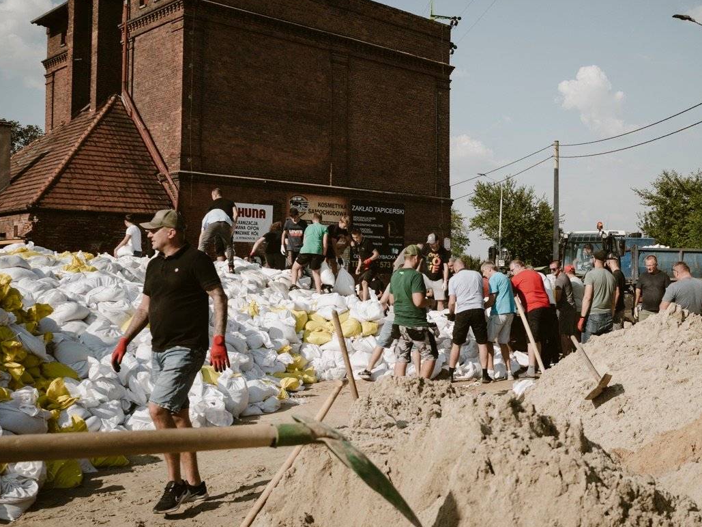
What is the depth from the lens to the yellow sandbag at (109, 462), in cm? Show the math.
Edge pixels: (91, 463), (129, 460)
True span across the view ~ 32.5 cm
Span in pixels = sqrt((129 - 91)**2 + (463 - 460)**2) = 38 px
Focal length ~ 680 px
Distance from the camera = focal length * true span / span in pixels = 680 * 32.5 / 38 = 581.6 cm
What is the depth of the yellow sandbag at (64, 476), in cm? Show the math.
Edge pixels: (46, 474), (82, 474)
True span across the view ~ 27.8 cm
Span in pixels = 82 - 46 = 36 px
Distance from the camera = focal length * true span / span in pixels = 680 * 27.8 / 36 = 525.1 cm
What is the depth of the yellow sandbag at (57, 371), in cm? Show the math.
Edge pixels: (41, 372), (77, 373)
True span across the view ~ 32.9 cm
Span in pixels = sqrt((77 - 41)**2 + (373 - 372)**2) = 36 px
Distance from the camera = focal length * true span / span in pixels = 680 * 32.9 / 36 = 621.4 cm
